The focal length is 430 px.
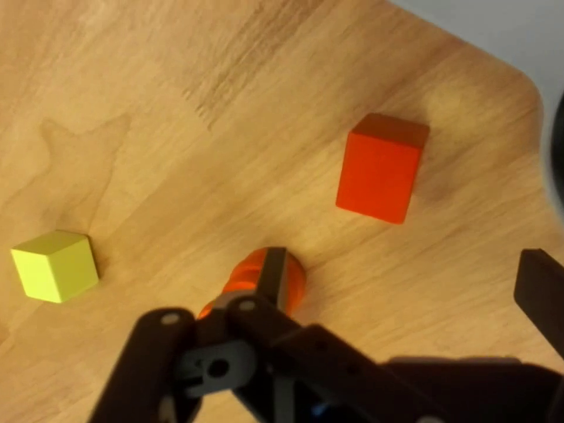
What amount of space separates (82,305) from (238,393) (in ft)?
0.782

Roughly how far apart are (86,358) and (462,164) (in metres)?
0.307

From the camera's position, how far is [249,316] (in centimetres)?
11.1

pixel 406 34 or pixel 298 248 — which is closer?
pixel 406 34

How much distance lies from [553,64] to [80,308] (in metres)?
0.319

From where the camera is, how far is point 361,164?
16.1 cm

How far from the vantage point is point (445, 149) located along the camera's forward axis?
7.06 inches

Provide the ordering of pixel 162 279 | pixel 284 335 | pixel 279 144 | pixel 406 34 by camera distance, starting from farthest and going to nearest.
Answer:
1. pixel 162 279
2. pixel 279 144
3. pixel 406 34
4. pixel 284 335

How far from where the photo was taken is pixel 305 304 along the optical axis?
9.51 inches

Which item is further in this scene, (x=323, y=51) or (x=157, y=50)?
(x=157, y=50)

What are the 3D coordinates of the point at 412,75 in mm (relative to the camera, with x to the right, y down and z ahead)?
(53, -56, 173)

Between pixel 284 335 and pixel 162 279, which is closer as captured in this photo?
pixel 284 335

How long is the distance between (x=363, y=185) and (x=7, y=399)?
0.417m

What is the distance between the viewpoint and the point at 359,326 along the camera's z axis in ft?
0.765

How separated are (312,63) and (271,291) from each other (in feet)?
0.355

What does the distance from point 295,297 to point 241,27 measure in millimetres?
131

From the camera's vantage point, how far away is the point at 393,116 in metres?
0.183

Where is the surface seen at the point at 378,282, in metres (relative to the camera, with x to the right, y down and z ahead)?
(0.050, 0.037, 0.218)

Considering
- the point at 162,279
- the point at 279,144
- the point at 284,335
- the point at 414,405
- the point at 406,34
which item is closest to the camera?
the point at 414,405

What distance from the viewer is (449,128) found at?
6.91 inches

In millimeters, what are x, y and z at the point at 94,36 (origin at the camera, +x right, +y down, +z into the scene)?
(-93, -87, 225)

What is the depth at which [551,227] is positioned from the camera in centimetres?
17.4

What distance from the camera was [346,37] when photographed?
178 mm
